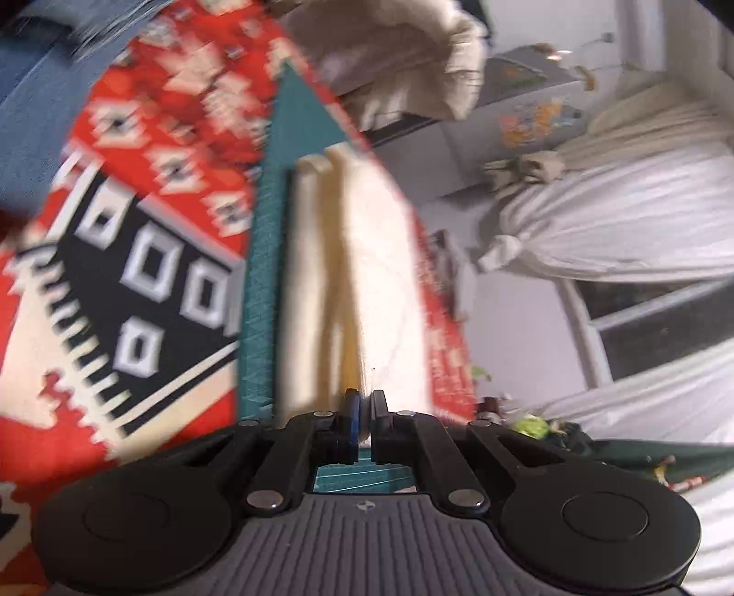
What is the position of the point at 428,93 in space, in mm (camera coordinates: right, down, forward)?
(179, -656, 823)

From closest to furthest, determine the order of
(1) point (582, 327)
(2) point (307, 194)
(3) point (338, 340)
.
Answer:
1. (3) point (338, 340)
2. (2) point (307, 194)
3. (1) point (582, 327)

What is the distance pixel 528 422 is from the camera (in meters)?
1.041

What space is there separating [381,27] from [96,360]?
908 mm

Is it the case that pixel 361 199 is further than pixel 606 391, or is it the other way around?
pixel 606 391

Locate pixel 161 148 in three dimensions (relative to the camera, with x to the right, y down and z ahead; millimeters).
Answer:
(-108, -90, 139)

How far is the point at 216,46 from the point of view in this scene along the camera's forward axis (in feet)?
0.637

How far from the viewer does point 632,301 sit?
1310 millimetres

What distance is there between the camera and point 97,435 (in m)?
0.085

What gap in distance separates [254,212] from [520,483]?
205 mm

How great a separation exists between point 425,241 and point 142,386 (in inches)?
25.67

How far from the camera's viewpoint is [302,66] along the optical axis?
36.1 cm

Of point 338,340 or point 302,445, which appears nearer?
point 302,445

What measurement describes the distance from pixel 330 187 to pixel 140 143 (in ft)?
0.417

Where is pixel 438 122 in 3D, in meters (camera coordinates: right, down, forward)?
(0.348, -0.957, 1.434)

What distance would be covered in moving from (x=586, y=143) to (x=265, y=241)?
77.34 inches

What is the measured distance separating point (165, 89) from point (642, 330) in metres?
1.836

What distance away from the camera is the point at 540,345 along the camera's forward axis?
142.5cm

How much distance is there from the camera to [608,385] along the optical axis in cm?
113.1

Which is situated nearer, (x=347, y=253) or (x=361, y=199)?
(x=347, y=253)

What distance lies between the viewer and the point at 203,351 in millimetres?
143

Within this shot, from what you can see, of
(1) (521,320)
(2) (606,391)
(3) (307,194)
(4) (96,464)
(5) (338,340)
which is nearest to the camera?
(4) (96,464)

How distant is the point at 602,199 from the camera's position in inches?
52.83
